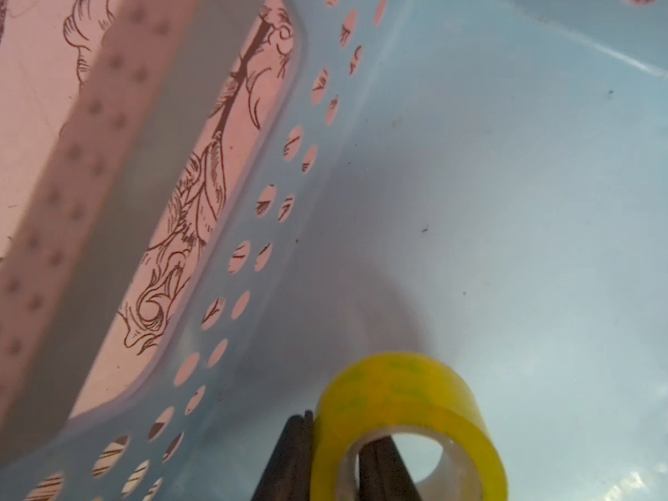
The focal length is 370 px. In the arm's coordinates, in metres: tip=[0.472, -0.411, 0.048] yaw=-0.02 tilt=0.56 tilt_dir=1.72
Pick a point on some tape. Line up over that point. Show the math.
Tape: at (410, 408)
Going straight down, the gripper lands at: (338, 437)
Gap right in the picture ~ 0.018 m
Gap up in the picture ~ 0.013 m
Picture right, in the arm's axes = (cos(yaw), sin(yaw)) = (cos(-0.02), sin(-0.02)) = (1.000, -0.020)
Picture up, in the arm's axes = (-sin(yaw), cos(yaw)) = (0.020, 1.000)
Move = gap right * picture right + gap up * picture up = 0.018 * (1.000, -0.020) + 0.013 * (0.020, 1.000) = (0.018, 0.013) m
Target = tip + move = (0.472, -0.411) + (0.018, 0.013) = (0.490, -0.398) m
Length of the move = sqrt(0.018**2 + 0.013**2) = 0.022 m
Lined up to begin with (within 0.02 m)? 0.022 >= 0.02, so no
